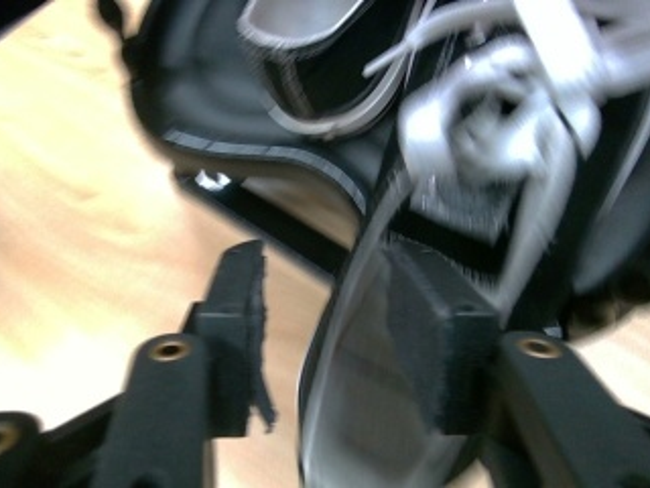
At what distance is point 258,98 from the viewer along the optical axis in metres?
0.252

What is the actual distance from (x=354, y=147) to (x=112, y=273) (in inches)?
8.12

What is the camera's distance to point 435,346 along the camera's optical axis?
7.6cm

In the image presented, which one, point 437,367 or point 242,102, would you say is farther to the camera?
point 242,102

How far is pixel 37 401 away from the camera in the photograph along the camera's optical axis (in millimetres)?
274

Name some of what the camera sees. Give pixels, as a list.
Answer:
- black sneaker (388, 336)

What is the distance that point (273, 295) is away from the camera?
0.307 metres

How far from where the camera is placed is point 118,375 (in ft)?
0.926

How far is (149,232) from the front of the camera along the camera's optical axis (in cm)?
32.8

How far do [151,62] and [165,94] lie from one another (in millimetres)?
20

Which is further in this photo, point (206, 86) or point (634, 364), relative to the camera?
point (634, 364)

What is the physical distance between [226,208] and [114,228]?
90mm

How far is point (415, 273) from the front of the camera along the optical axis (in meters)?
0.088

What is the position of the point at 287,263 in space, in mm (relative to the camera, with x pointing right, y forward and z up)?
(-28, 318, -14)

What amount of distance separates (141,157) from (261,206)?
11.8cm

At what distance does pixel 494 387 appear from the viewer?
2.88 inches

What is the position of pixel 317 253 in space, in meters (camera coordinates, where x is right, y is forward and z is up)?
(-0.006, 0.314, -0.006)

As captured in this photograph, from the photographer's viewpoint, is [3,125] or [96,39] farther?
[96,39]
